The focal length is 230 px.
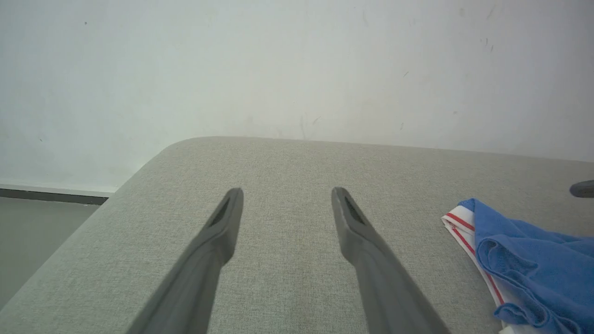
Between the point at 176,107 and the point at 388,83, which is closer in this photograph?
the point at 388,83

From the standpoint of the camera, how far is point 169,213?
28.8 cm

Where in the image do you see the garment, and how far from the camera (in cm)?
(524,250), 20.1 cm

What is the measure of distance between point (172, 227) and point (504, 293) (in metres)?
0.34

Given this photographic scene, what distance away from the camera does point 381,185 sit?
325mm

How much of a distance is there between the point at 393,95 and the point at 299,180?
15.35 inches

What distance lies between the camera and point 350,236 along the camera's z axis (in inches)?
2.98

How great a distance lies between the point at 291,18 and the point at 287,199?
0.41 metres

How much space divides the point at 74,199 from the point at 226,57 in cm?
91.2

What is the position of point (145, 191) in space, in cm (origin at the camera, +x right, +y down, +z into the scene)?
(-22.1, 4.7, 33.4)

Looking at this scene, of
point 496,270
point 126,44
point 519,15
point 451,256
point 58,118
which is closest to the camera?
point 496,270

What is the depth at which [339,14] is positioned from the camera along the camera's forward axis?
485 mm

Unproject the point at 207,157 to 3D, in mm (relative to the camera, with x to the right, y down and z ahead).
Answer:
(-159, -4, 413)

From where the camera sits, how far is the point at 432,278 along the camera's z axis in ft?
0.68

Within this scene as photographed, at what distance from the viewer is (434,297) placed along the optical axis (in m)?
0.19

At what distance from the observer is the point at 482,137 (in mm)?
619

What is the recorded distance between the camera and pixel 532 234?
0.746ft

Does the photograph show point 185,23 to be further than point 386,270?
Yes
